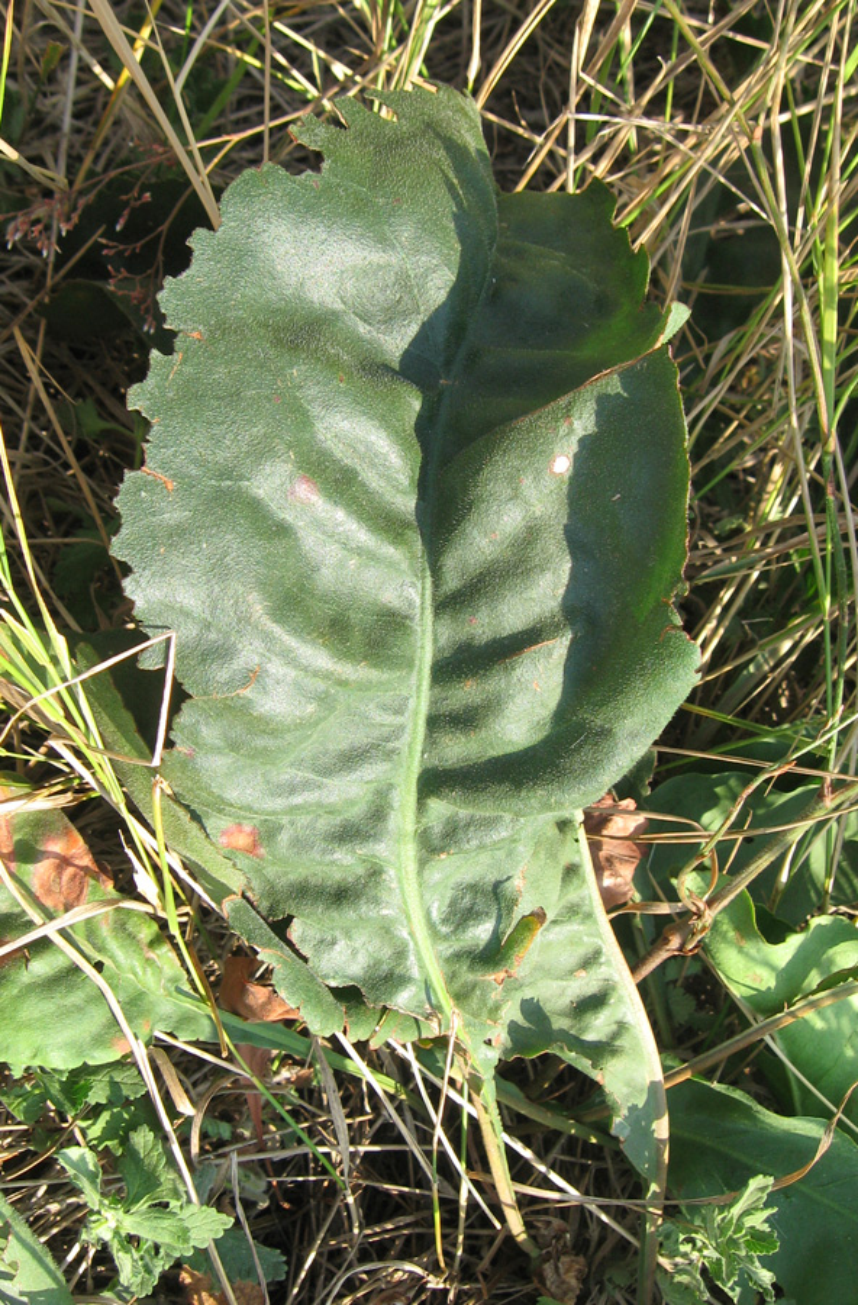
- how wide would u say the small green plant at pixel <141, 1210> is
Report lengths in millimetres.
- Maybe 39 millimetres.
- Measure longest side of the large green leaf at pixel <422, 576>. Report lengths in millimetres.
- About 258 millimetres, I think.
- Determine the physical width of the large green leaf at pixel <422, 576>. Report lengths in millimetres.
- Around 146 millimetres across.
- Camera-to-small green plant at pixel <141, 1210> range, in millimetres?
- It's 451 millimetres away.
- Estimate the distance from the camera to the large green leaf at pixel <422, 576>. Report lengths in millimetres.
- The camera is 448 millimetres from the large green leaf at pixel <422, 576>.
